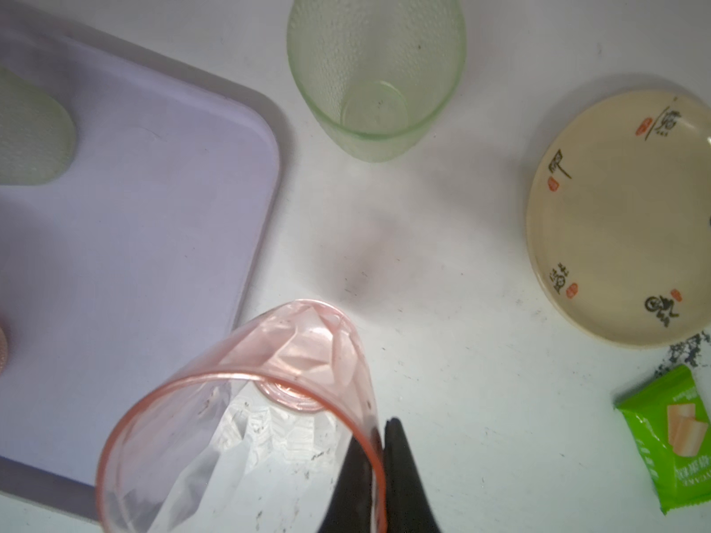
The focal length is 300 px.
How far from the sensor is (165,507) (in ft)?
0.311

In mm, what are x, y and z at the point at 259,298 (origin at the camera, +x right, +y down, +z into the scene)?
(-63, 20, 208)

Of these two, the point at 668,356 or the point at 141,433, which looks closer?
the point at 141,433

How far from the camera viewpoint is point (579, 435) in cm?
20.1

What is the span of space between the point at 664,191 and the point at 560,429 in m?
0.168

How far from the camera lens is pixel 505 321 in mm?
200

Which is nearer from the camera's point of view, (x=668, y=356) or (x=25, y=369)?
(x=668, y=356)

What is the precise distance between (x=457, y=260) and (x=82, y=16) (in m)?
0.286

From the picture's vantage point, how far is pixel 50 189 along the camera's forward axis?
0.211 m

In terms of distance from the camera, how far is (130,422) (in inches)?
3.47

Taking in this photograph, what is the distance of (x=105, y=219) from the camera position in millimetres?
209

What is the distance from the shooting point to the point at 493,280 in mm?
198

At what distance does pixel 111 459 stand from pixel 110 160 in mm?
190

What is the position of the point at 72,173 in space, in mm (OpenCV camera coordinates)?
(-183, -57, 209)

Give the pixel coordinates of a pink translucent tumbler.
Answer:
[277,351]

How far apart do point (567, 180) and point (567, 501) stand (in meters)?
0.212

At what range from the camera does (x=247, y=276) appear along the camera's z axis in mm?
205
